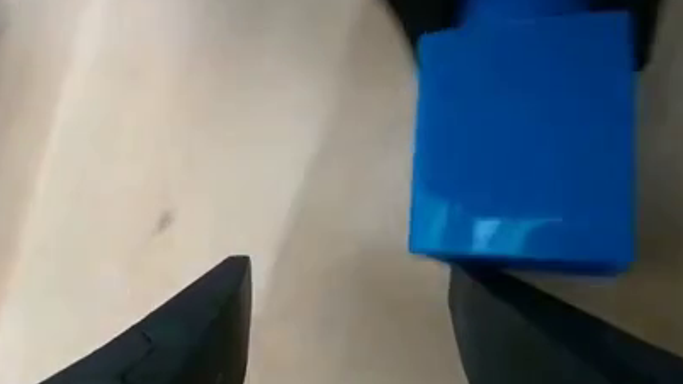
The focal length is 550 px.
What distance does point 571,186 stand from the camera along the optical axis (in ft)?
0.275

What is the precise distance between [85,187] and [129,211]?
0.020 m

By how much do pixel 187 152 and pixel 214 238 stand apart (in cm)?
2.6

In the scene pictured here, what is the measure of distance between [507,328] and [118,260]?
116mm

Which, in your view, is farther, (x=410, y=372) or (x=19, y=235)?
(x=19, y=235)

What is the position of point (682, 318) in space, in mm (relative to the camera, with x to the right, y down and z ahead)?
(62, 23, 105)

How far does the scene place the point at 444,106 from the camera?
3.60 inches

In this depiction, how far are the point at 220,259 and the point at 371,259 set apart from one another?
0.137 feet

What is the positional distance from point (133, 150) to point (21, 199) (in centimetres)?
5.1

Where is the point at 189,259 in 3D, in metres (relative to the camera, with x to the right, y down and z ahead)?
(-0.042, 0.018, 0.147)

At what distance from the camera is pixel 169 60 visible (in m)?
0.154

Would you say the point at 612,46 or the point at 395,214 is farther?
the point at 395,214

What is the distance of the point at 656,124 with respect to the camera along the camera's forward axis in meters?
0.109

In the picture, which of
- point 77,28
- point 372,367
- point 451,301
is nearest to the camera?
point 451,301

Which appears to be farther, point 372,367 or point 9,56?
point 9,56

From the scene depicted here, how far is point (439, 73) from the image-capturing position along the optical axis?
3.64 inches

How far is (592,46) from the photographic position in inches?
3.37

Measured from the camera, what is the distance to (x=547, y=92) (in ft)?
0.283

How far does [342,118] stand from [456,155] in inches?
1.90

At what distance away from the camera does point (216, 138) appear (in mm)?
146

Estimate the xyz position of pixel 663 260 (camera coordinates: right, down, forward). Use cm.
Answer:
(6.0, 1.3, 10.7)

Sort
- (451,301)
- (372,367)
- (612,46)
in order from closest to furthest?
(612,46) → (451,301) → (372,367)

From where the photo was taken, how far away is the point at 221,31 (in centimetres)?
14.8
